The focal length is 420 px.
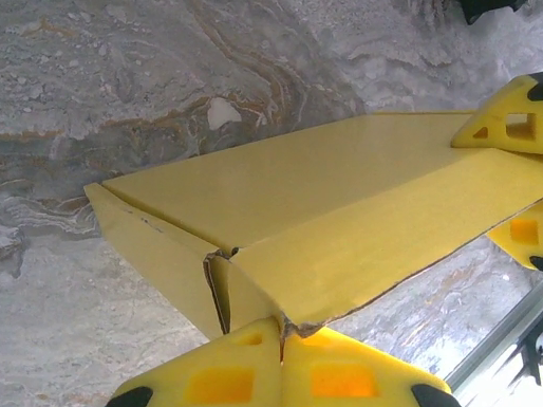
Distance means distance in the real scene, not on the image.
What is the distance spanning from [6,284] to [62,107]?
0.088m

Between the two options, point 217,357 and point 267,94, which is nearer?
point 217,357

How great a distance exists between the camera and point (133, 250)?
0.564 ft

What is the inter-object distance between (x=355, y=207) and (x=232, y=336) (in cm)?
5.6

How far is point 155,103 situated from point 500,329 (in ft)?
1.359

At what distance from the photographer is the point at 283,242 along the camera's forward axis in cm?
10.5

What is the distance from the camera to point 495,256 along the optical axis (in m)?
0.418

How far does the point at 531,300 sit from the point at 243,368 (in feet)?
1.648

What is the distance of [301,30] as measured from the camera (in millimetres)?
269

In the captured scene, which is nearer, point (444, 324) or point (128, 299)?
point (128, 299)

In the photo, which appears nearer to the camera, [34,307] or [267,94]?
[34,307]

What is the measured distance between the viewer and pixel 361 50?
298 millimetres

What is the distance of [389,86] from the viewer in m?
0.316

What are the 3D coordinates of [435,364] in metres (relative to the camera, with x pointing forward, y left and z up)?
(0.379, -0.149, -0.146)

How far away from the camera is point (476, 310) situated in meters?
0.408

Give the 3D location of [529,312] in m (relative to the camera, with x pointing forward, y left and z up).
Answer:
(0.466, -0.290, -0.122)

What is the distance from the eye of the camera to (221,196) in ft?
0.501

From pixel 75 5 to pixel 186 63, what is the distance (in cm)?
6.1

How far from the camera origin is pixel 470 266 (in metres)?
0.395

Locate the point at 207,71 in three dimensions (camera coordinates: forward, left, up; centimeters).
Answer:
(23.7, 3.7, 7.6)

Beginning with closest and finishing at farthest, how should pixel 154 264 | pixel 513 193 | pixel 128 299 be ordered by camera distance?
pixel 513 193 < pixel 154 264 < pixel 128 299

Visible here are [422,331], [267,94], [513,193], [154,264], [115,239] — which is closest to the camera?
[513,193]

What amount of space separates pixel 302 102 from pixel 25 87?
160 mm
